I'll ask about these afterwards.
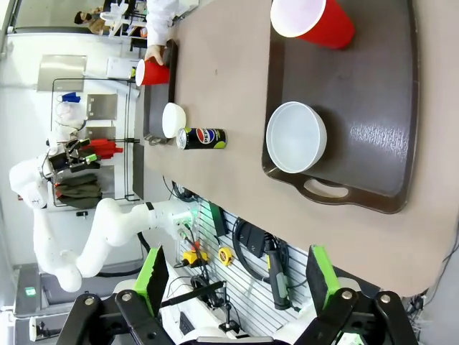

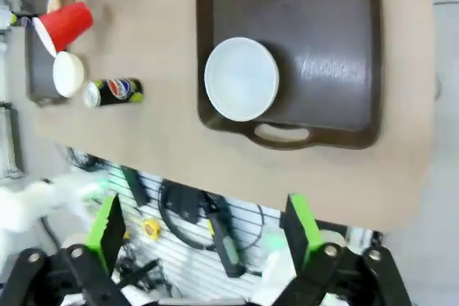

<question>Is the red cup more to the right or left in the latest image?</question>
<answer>left</answer>
